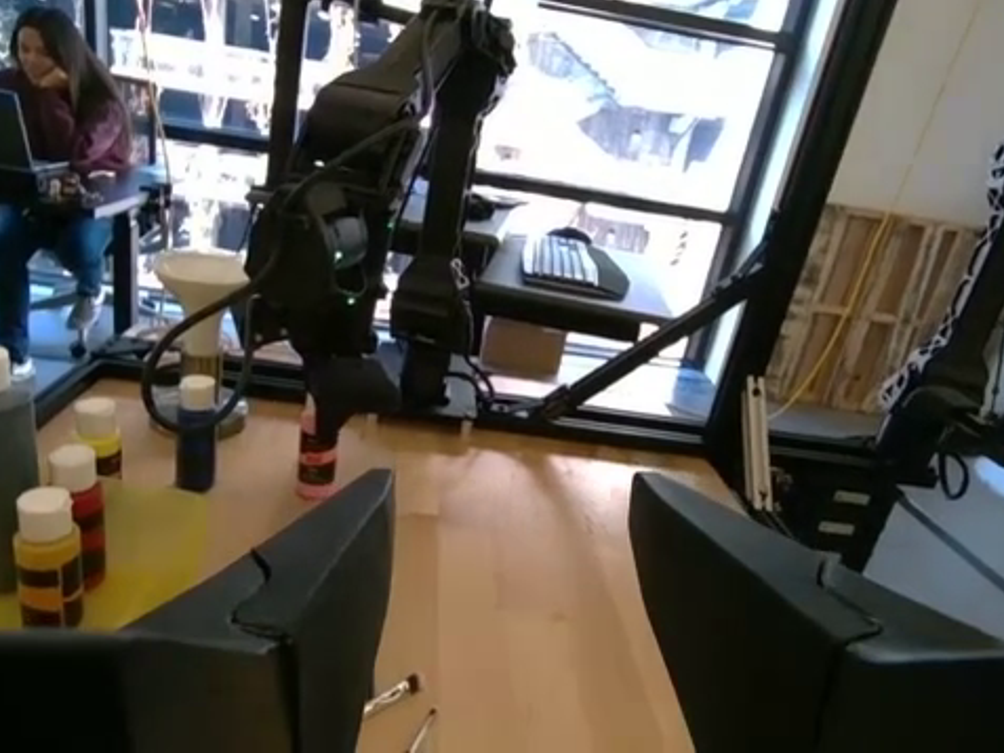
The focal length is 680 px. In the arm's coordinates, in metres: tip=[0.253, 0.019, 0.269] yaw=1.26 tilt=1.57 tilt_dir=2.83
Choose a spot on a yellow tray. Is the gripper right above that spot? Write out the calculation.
Yellow tray: at (154, 514)
Where the gripper would land: below the picture
Offset right in the picture ≈ -0.181 m
Offset up in the picture ≈ 0.320 m
Picture right, in the arm's axes = (cos(yaw), sin(yaw)) = (cos(1.26), sin(1.26)) = (0.306, 0.952)
Picture up, in the arm's axes = (-sin(yaw), cos(yaw)) = (-0.952, 0.306)
Move = offset right * picture right + offset up * picture up = -0.181 * (0.306, 0.952) + 0.320 * (-0.952, 0.306) = (-0.360, -0.074) m
Goal = tip + move = (0.253, 0.019) + (-0.360, -0.074) = (-0.107, -0.055) m
Length of the move = sqrt((-0.360)^2 + (-0.074)^2) = 0.368 m
Lined up (within 0.02 m)? 0.368 >= 0.02, so no
